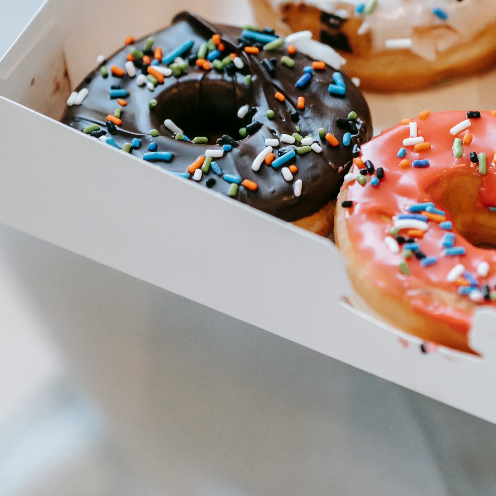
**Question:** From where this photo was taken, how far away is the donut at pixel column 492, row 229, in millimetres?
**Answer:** ~555 mm

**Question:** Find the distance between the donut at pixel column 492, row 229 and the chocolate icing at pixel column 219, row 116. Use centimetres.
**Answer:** ~8.7 cm

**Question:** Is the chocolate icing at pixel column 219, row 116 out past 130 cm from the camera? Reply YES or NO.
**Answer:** NO

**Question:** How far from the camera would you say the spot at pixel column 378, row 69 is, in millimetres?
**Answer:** ~604 mm

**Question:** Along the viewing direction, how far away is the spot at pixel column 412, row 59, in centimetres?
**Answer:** ~60.2 cm

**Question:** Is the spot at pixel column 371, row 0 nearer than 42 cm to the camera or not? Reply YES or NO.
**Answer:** NO

